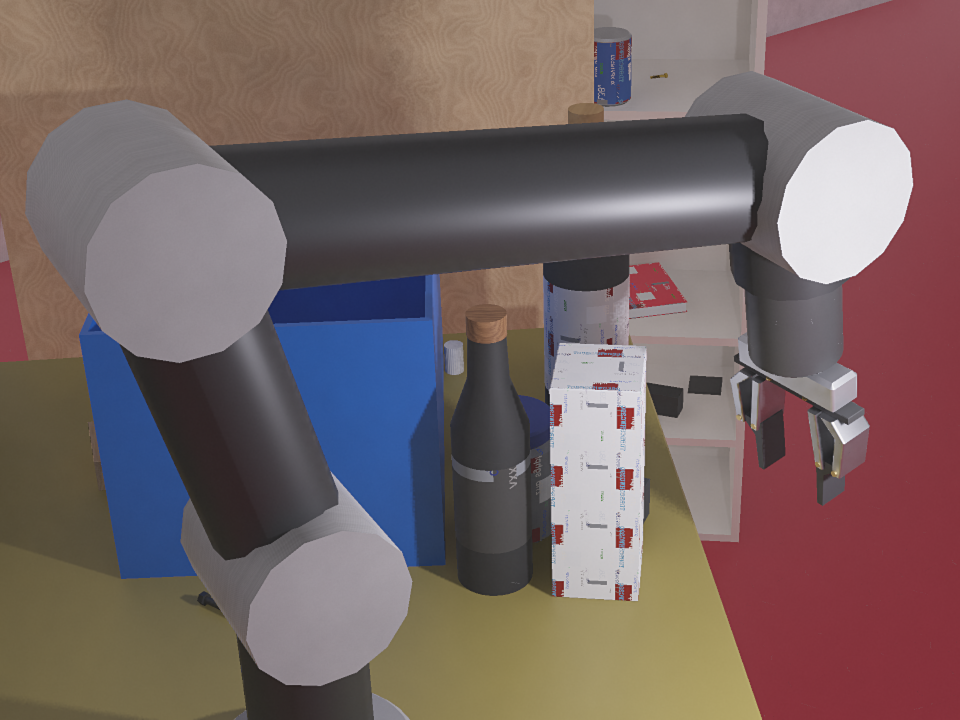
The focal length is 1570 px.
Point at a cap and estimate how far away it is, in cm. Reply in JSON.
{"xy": [453, 357], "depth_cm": 152.9}
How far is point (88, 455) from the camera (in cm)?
142.8
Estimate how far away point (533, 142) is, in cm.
88.8
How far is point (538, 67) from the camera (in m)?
1.82
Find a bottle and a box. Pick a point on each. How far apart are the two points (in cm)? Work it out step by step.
Bottle: at (491, 464), depth ≈ 116.5 cm
Box: at (597, 470), depth ≈ 115.8 cm
Gap across the image ≈ 7.8 cm
Depth gap = 116.5 - 115.8 = 0.7 cm
Total distance = √(gap across the image² + depth gap²) = √(7.8² + 0.7²) = 7.8 cm
